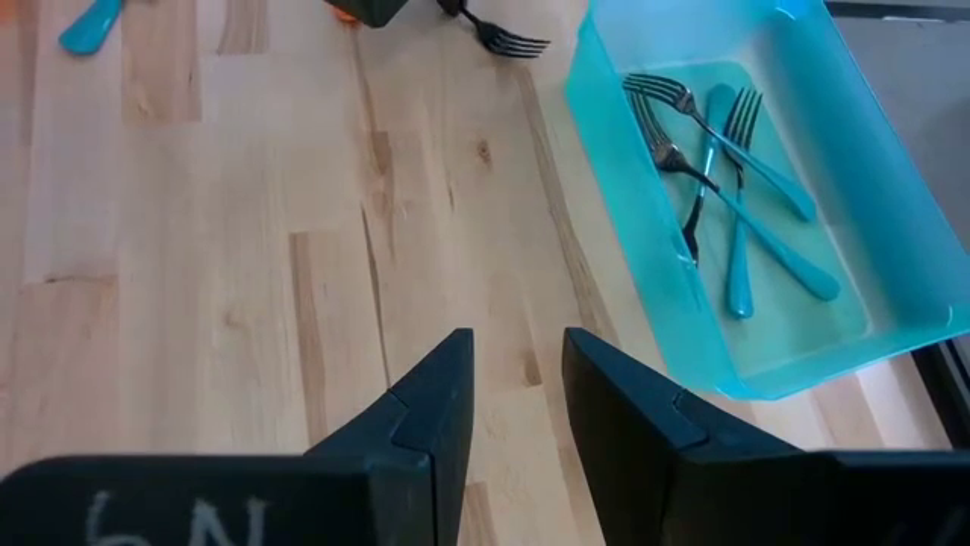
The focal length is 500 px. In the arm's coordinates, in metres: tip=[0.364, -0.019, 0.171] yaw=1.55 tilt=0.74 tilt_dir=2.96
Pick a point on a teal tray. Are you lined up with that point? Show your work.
Teal tray: at (881, 240)
Spot straight below the gripper: (453, 419)
Offset right in the image ≈ 0.292 m
Offset up in the image ≈ 0.120 m
Image right, in the arm's axes = (cos(yaw), sin(yaw)) = (cos(1.55), sin(1.55)) = (0.021, 1.000)
Image up, in the arm's axes = (-sin(yaw), cos(yaw)) = (-1.000, 0.021)
Move = offset right × image right + offset up × image up = 0.292 × (0.021, 1.000) + 0.120 × (-1.000, 0.021) = (-0.114, 0.295) m
New position = tip + move = (0.364, -0.019) + (-0.114, 0.295) = (0.250, 0.276) m
Length of the move = √((-0.114)² + 0.295²) = 0.316 m
Lined up (within 0.02 m)? 0.316 ≥ 0.02, so no
